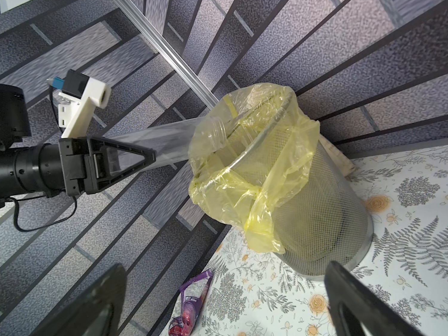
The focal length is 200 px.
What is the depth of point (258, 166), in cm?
26.4
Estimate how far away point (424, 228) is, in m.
0.30
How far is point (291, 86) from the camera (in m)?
0.55
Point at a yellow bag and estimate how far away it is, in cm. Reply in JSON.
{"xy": [247, 121], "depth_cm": 45.5}
